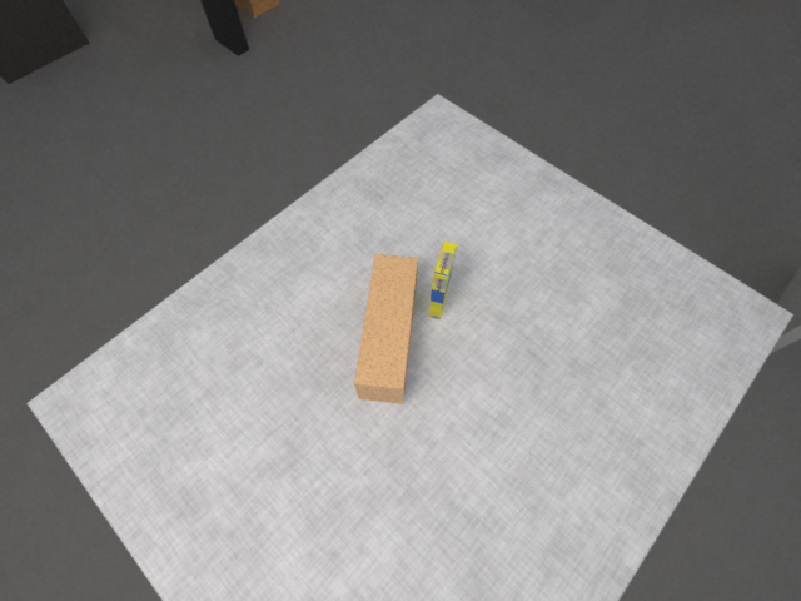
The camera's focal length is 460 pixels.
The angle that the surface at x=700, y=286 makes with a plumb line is 90°.
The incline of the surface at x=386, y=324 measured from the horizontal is 0°.
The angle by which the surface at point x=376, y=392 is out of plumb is 0°.
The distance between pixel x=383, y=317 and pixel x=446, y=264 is 10.0 cm.
